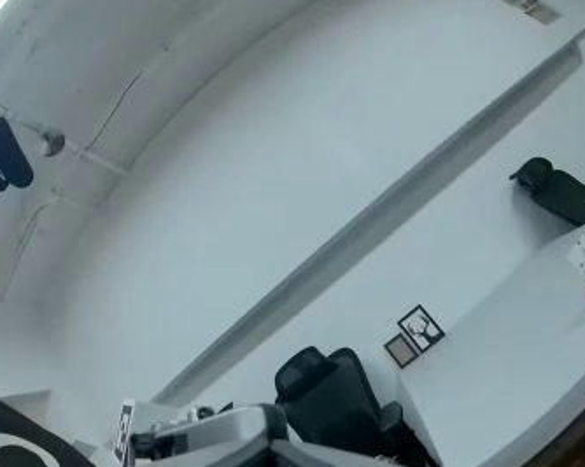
Of the point at [207, 135] and the point at [451, 252], the lower depth value goes to the point at [451, 252].
Of the point at [42, 348] and the point at [230, 383], the camera is closer to the point at [230, 383].
Going straight from the point at [42, 348] to the point at [380, 273] covers 2.76 meters.
